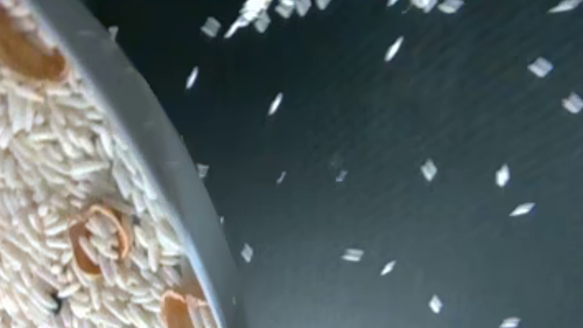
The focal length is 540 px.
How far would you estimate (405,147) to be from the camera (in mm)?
224

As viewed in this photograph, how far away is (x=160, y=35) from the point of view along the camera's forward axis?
25.0cm

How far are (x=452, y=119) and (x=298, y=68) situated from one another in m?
0.066

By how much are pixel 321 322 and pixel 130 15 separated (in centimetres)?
17.6

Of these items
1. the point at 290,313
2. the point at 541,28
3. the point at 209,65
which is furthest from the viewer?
the point at 290,313

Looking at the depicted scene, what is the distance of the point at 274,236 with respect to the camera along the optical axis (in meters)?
0.262

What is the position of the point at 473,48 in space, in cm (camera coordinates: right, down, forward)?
(6.6, -4.2, 20.4)

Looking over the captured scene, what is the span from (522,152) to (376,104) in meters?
0.058

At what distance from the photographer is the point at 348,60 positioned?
0.728ft

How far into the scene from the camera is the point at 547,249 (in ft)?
0.708

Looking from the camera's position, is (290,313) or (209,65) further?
(290,313)

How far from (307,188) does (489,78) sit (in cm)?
8.9

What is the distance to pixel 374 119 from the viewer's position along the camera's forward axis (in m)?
0.225

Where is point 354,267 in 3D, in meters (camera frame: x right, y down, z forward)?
(0.029, 0.049, 0.250)

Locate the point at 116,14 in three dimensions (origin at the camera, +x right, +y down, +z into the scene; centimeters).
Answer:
(-8.5, -7.2, 25.6)

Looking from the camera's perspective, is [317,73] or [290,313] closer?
[317,73]

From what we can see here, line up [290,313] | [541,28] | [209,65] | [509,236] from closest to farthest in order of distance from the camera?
[541,28] < [509,236] < [209,65] < [290,313]

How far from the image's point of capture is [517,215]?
0.216m

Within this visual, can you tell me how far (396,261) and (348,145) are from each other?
0.057m

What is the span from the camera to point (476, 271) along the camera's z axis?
229 mm

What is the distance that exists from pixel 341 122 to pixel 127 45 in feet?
0.369

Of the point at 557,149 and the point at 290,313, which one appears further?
the point at 290,313

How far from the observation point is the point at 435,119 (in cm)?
21.6
